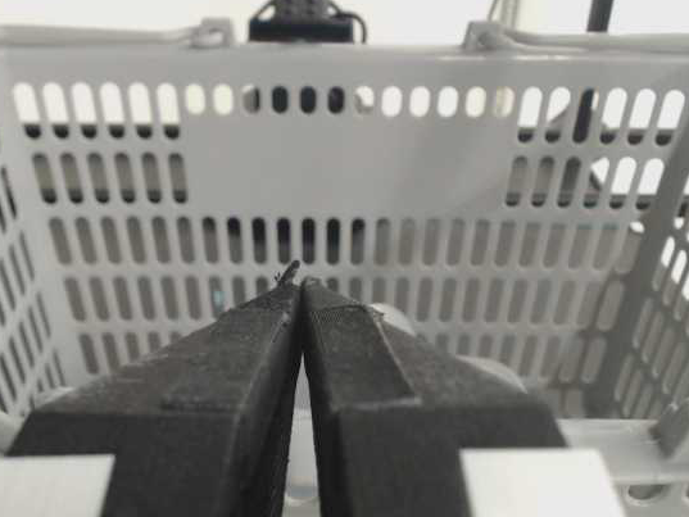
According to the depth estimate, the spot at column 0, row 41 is 42.6 cm from the camera.
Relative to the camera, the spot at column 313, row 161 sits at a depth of 49.2 cm.
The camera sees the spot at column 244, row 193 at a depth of 50.2 cm.
